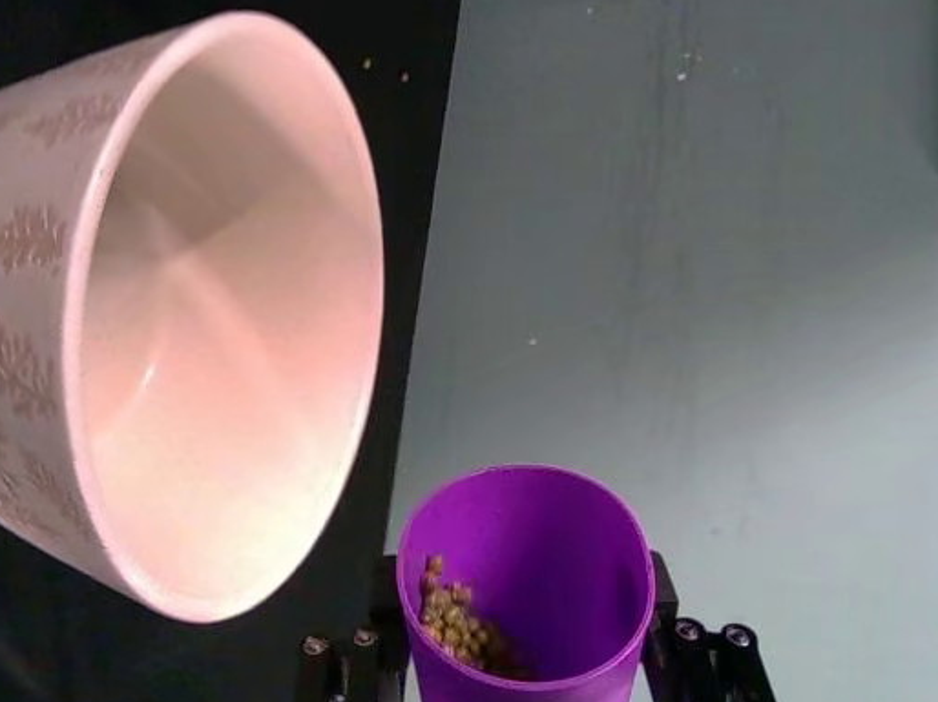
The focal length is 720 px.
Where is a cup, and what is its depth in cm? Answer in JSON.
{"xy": [135, 234], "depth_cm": 21.0}
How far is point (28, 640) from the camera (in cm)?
20.7
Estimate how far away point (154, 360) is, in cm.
21.9
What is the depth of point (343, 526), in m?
0.425
